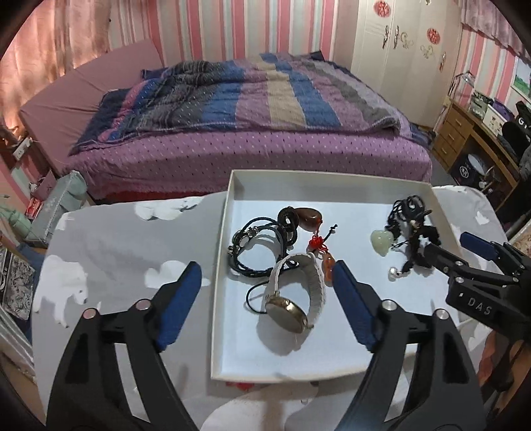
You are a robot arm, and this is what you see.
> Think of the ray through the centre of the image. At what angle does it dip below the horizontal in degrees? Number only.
55
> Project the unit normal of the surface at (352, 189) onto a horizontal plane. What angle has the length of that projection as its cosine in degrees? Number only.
30
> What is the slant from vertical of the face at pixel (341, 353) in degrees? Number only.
88
